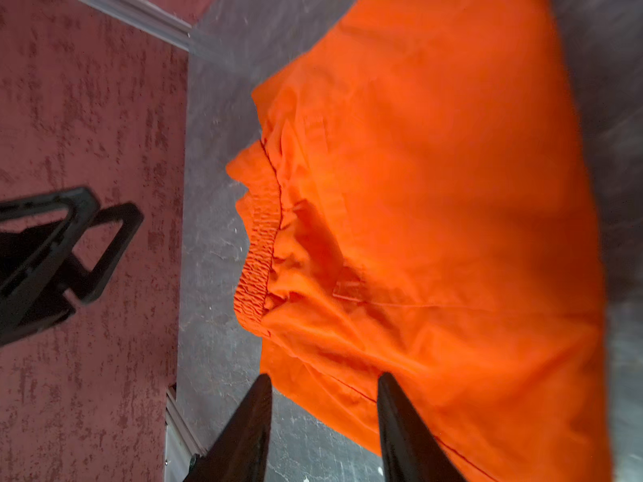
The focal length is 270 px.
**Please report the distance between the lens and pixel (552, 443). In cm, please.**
Around 12.1 cm.

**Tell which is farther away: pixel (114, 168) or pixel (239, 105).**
Pixel (114, 168).

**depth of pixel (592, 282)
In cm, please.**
Around 11.2 cm.

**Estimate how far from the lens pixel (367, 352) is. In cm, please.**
Around 18.3 cm.

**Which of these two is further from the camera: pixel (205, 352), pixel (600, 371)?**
Pixel (205, 352).

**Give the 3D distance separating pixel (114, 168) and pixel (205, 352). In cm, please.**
Around 37.5 cm.

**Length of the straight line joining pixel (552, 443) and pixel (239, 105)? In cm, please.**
Around 42.8 cm.

